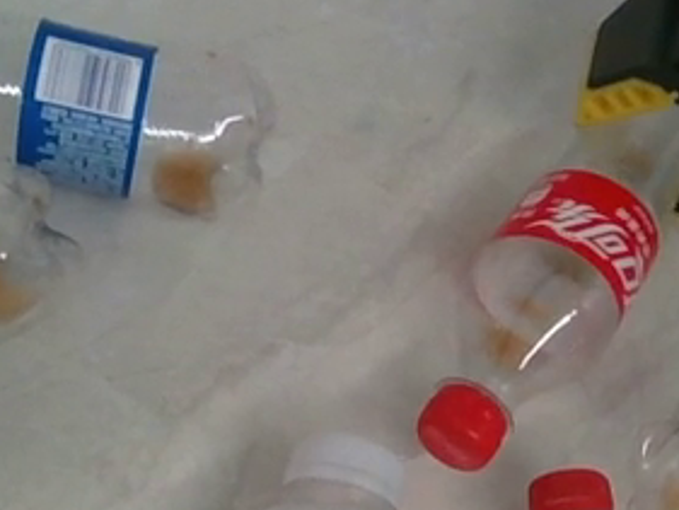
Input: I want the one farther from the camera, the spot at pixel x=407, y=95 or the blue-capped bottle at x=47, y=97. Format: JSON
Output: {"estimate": "spot at pixel x=407, y=95"}
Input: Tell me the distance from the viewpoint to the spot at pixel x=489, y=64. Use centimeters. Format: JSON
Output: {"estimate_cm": 49.2}
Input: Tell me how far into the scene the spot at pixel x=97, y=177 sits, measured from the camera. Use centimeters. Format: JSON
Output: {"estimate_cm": 34.9}
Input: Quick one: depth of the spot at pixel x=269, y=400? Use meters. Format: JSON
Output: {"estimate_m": 0.357}
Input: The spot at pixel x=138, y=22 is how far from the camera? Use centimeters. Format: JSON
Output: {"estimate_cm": 43.5}
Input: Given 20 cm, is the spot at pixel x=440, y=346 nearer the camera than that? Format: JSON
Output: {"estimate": false}
